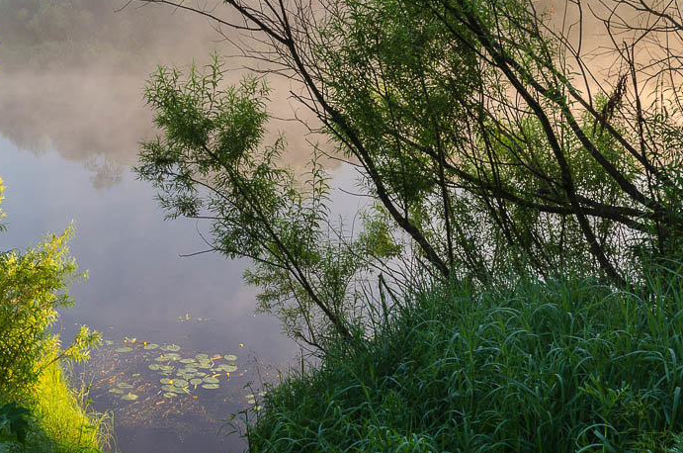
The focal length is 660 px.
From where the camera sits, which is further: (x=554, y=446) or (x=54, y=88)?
(x=54, y=88)

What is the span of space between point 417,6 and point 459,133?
3.44ft

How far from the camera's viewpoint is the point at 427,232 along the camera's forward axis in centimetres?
593

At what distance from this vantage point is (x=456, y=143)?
453 cm

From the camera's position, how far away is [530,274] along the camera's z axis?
11.5 ft

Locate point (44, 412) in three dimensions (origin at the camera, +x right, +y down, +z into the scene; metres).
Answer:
(-2.91, 1.83, 6.22)

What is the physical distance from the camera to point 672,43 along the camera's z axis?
8498mm

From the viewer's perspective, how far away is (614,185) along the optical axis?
4.93 m

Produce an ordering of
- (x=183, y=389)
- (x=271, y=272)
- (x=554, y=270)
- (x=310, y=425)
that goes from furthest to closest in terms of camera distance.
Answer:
1. (x=183, y=389)
2. (x=271, y=272)
3. (x=554, y=270)
4. (x=310, y=425)

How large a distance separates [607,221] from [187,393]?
222 inches

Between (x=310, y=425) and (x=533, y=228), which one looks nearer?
(x=310, y=425)

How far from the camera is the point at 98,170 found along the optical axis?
17596 millimetres

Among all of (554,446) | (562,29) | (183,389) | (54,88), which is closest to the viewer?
(554,446)

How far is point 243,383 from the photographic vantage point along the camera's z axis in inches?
339

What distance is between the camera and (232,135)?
5.56m

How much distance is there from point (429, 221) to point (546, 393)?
12.7ft

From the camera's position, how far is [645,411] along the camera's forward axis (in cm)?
198

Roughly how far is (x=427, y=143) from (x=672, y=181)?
143cm

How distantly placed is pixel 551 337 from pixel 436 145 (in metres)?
2.02

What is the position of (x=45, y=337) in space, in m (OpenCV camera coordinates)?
(-3.12, 1.18, 6.67)

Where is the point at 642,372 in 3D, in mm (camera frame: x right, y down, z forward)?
(956, 464, 2269)

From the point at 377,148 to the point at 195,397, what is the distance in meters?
4.93

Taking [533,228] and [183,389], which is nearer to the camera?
[533,228]
